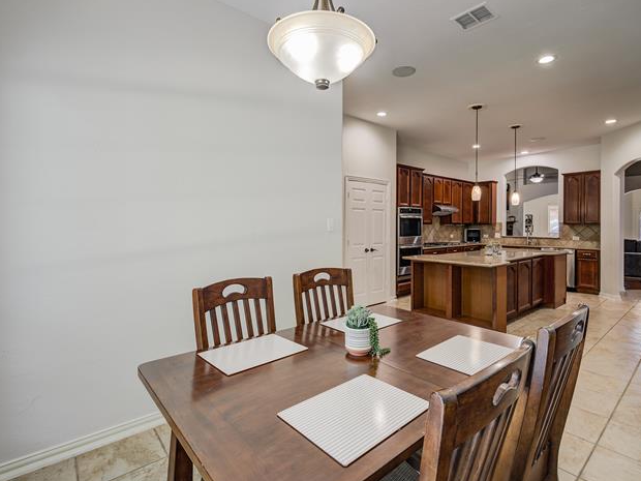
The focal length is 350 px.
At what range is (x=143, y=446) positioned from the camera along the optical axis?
208 cm

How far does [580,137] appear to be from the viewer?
5.77m

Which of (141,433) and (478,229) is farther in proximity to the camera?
(478,229)

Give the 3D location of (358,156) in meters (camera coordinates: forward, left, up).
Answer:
(5.19, -0.59, 1.26)

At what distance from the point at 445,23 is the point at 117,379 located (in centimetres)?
341

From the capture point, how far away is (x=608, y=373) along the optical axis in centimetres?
279

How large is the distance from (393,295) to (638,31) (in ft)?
14.2

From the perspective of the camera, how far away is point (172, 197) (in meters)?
2.31

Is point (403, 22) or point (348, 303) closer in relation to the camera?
point (348, 303)

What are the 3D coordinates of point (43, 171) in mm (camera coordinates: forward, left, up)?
(1910, 1440, 364)

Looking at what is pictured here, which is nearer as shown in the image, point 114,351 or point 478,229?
point 114,351

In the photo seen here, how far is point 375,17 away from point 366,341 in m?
2.48

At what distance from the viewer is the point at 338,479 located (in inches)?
29.4

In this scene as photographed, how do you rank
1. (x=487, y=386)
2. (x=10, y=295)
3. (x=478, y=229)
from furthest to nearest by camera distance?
(x=478, y=229) → (x=10, y=295) → (x=487, y=386)

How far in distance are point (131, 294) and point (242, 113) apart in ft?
4.80

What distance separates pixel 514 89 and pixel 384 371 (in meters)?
3.98

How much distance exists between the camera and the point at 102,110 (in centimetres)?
208

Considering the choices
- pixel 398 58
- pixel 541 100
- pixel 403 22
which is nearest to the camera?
pixel 403 22

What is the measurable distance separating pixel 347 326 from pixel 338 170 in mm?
2100

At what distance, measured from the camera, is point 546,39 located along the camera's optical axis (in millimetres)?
2849

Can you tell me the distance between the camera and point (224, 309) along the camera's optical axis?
5.78ft

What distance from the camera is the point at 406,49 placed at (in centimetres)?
307

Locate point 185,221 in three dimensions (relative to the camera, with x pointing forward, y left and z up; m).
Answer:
(2.37, 0.89, 0.12)
